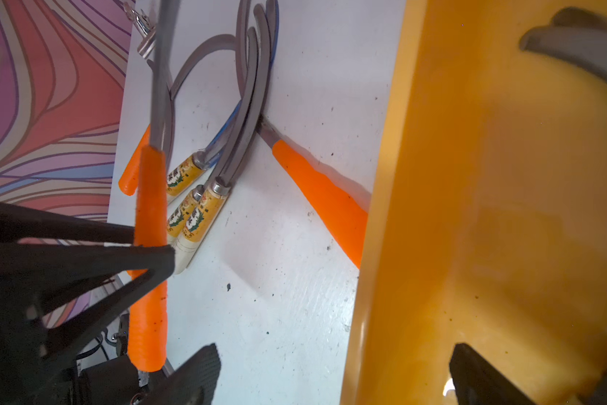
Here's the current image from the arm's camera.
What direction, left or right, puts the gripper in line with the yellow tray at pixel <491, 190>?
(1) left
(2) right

2

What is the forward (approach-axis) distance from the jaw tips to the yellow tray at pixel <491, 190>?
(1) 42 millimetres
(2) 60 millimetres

2

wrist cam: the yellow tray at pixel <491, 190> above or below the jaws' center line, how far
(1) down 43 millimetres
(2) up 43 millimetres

2

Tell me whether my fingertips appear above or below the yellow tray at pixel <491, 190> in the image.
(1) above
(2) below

2

